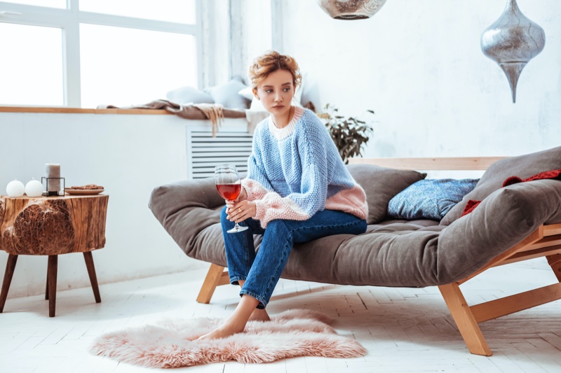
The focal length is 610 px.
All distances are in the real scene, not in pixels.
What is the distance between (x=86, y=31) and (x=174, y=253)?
203 centimetres

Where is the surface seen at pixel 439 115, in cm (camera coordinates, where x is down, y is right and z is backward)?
(-46, 102, -391)

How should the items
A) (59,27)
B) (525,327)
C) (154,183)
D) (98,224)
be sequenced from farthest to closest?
(59,27) → (154,183) → (98,224) → (525,327)

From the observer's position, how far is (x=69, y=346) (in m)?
2.26

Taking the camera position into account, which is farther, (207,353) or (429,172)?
(429,172)

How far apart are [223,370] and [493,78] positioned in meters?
2.54

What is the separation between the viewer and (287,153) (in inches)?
95.2

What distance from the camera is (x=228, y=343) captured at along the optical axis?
6.77ft

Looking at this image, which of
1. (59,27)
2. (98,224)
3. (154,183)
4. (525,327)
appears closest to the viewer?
(525,327)

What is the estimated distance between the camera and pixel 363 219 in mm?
2498

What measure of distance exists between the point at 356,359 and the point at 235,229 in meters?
0.60

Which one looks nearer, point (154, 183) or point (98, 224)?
point (98, 224)

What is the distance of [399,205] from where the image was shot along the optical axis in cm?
297

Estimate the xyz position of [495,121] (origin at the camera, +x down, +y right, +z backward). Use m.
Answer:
(-0.39, 1.27, -3.61)

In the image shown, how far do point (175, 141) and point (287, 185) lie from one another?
1668 mm

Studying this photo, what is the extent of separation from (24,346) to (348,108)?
9.64 ft

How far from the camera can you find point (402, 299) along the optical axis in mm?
2898

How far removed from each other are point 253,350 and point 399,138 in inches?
98.1

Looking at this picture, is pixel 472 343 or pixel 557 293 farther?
pixel 557 293

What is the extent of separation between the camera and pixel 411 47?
4059 millimetres

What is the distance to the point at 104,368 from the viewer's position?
6.48ft

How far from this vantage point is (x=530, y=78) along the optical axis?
3447 millimetres

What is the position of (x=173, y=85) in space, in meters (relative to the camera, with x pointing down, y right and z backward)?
(-0.89, -0.94, -5.34)
